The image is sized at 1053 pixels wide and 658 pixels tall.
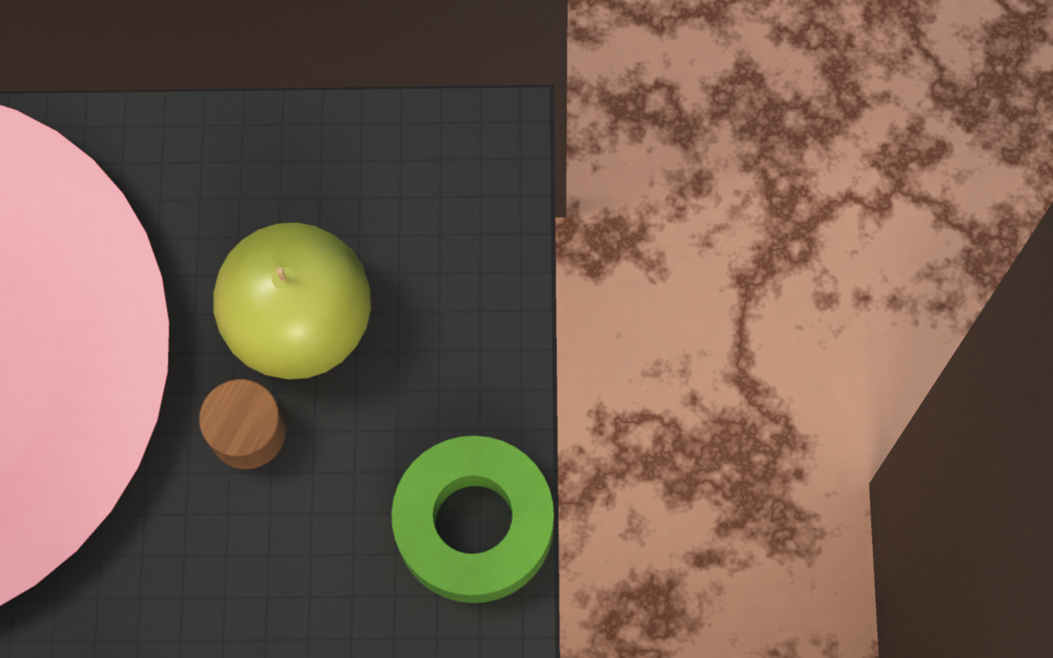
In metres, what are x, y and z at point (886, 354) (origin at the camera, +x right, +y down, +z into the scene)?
(0.306, 0.021, 1.731)

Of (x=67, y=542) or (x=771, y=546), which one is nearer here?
(x=67, y=542)

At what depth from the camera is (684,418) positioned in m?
1.718

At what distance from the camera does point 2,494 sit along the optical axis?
83.3 centimetres

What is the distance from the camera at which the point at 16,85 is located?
4.911 feet

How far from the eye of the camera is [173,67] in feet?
4.820

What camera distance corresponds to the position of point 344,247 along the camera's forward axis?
82.3 centimetres

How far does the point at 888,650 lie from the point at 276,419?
0.902 meters

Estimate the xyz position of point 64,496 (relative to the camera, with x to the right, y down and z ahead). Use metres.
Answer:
(-0.187, 0.068, 0.826)

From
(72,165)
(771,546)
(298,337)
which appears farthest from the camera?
(771,546)

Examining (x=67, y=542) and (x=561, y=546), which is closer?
(x=67, y=542)

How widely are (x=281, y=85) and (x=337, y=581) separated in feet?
2.421

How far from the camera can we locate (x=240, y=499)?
838 mm

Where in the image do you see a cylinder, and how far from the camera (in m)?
(243, 423), 0.822 m

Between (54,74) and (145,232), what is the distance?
2.190 ft

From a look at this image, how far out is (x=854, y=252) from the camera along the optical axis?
175.9 centimetres

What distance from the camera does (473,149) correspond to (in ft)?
2.892

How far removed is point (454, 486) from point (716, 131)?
1.013 metres
